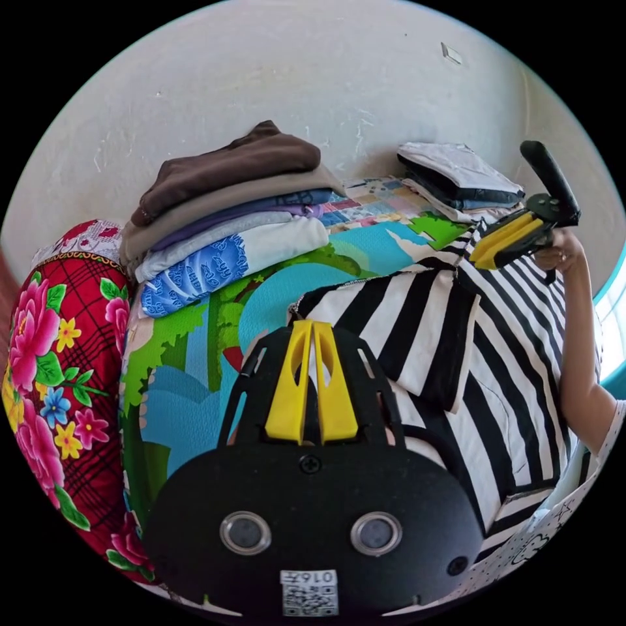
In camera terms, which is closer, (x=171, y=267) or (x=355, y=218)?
(x=171, y=267)

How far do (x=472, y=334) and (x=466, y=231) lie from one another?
0.33m

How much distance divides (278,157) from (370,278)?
27.3 centimetres

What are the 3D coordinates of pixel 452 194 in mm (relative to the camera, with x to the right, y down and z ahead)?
(381, -345, 354)

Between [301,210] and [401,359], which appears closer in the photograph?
[401,359]

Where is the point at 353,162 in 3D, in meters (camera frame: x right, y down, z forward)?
(0.143, -0.587, 0.532)

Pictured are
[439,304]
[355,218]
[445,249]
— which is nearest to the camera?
[439,304]

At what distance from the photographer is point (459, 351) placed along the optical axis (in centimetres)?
21.8

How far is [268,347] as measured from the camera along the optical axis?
0.10m

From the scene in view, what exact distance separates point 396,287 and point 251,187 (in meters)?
0.30

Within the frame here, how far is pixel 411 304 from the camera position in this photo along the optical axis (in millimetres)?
270

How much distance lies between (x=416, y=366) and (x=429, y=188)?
58.6 cm

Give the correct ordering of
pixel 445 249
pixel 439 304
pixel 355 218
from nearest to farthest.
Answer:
pixel 439 304 < pixel 445 249 < pixel 355 218

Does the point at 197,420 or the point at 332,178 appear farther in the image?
the point at 332,178

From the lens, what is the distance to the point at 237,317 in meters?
0.30

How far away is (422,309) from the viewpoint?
0.862 ft

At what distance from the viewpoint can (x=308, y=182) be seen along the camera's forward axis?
0.28 m

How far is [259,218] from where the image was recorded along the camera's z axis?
0.989 feet

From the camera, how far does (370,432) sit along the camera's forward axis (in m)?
0.06

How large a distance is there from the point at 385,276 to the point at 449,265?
147 millimetres

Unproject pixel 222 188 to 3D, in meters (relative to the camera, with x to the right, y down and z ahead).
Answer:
(-0.160, -0.221, 0.242)

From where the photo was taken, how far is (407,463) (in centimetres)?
4.3

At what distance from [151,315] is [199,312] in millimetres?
109
